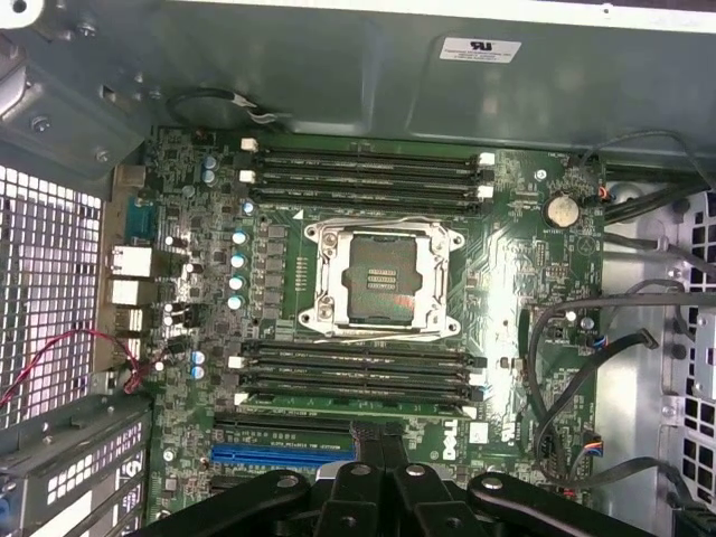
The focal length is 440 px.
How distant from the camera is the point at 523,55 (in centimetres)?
17.9

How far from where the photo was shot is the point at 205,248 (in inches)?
11.28

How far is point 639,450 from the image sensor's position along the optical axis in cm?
29.8

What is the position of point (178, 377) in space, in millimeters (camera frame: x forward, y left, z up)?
(284, 116, -67)

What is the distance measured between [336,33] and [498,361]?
0.696ft

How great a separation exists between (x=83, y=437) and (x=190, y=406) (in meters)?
0.07

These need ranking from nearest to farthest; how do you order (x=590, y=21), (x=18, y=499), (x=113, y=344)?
(x=590, y=21)
(x=18, y=499)
(x=113, y=344)

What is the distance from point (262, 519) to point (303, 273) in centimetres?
20.1

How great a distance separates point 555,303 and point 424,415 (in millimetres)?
110

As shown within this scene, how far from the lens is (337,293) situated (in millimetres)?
280

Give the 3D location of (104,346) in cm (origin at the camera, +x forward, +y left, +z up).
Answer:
(25.8, 14.9, -4.3)

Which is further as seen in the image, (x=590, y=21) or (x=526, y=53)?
(x=526, y=53)

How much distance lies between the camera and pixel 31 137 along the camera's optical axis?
0.582 feet

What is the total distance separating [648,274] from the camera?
300mm

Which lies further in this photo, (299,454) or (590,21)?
(299,454)

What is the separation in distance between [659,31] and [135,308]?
0.947 feet

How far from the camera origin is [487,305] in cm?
28.4

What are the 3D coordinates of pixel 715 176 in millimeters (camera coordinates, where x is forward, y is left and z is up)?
(277, -228, 62)

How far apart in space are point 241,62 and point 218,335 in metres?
0.16

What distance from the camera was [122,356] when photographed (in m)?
0.27

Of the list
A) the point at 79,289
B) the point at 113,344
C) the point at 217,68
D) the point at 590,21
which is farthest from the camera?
the point at 113,344

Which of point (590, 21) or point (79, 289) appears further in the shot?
point (79, 289)

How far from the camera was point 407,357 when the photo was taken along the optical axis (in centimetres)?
28.1
